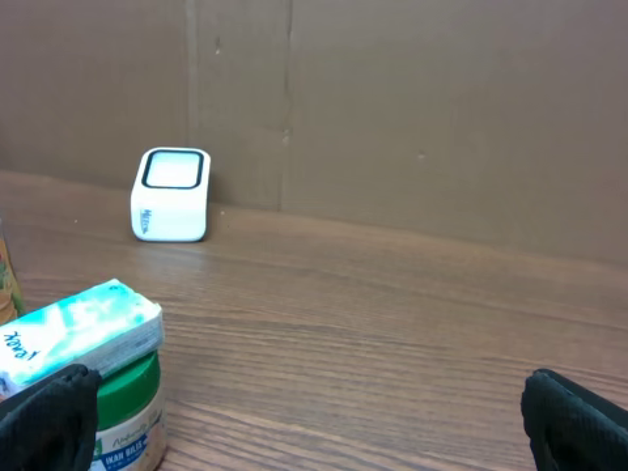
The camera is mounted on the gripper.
Please tell me the depth of the spot at pixel 247,190 as seen from the camera. Reply in plain English.
The camera is 65.2 cm from the spot at pixel 247,190.
Give me the range from the camera to the spot at pixel 211,88. Reply in plain English.
Around 60.1 cm.
So how far away from us is the spot at pixel 177,45 in this picture? Reply in plain English.
It's about 58.7 cm away.
Find the distance between the spot at pixel 489,258 and the camera. Reply in plain English.
About 57.1 cm.
Which one is more distant from the lens: the spot at pixel 537,215 or the spot at pixel 305,435? Reply in plain English.
The spot at pixel 537,215 is the farther one.
